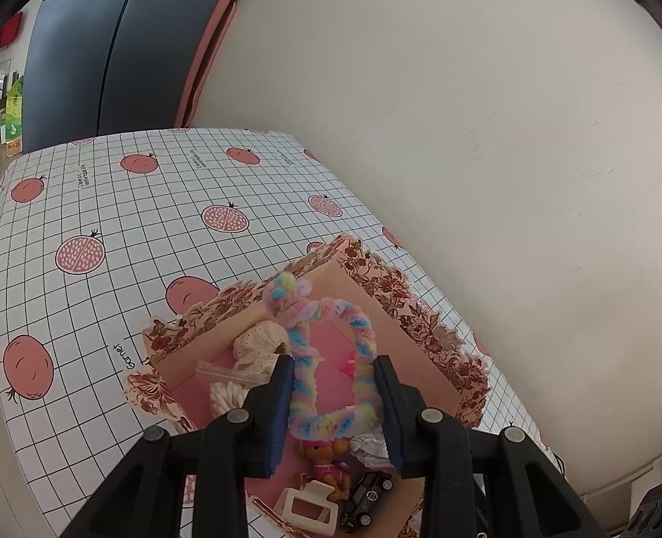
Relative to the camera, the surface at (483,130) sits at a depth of 0.464 meters.
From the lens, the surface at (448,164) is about 0.535 meters away.
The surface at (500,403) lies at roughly 0.416 meters from the camera.
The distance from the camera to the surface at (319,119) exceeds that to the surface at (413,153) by 0.142 meters.
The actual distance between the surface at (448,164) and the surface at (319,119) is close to 0.389 meters.
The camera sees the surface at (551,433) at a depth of 0.445 meters.
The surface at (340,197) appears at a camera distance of 0.589 meters.
